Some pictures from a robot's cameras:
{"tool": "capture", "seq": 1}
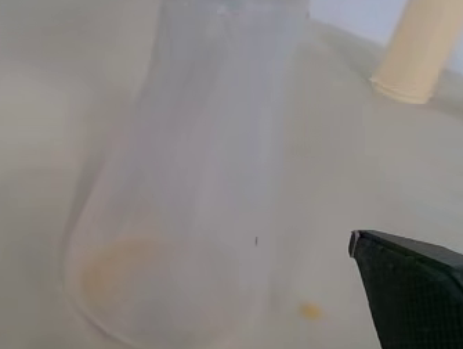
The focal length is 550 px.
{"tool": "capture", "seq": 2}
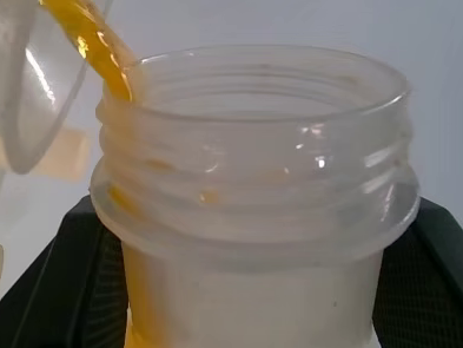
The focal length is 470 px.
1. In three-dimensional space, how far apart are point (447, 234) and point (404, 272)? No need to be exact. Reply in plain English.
Point (404, 272) lies at a distance from point (447, 234) of about 9mm.
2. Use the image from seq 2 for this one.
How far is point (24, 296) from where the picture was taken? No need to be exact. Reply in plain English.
In camera coordinates, point (24, 296) has a depth of 63mm.
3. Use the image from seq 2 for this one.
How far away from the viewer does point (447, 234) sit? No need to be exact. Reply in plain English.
The z-distance from the camera to point (447, 234) is 75mm.
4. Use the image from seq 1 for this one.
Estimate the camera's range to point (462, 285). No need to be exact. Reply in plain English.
Looking through the camera, point (462, 285) is about 77mm away.
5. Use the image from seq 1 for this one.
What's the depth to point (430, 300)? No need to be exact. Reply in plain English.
Measured from the camera, point (430, 300) is 82mm away.
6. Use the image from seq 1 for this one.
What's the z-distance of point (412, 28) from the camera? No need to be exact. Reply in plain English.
Measured from the camera, point (412, 28) is 602mm away.
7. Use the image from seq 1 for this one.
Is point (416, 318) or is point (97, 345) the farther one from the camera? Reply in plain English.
Of the two, point (416, 318) and point (97, 345), the farther is point (97, 345).
